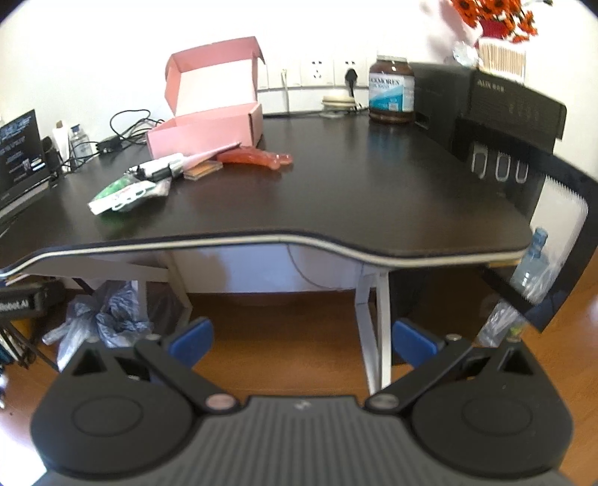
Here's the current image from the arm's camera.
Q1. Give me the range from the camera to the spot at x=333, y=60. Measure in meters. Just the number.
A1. 0.575

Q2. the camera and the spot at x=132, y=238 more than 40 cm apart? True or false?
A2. false

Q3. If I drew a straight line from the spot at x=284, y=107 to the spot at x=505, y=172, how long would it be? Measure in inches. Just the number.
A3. 22.1

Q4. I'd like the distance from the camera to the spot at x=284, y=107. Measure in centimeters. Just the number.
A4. 65.7

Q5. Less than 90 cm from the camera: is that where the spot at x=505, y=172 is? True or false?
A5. true

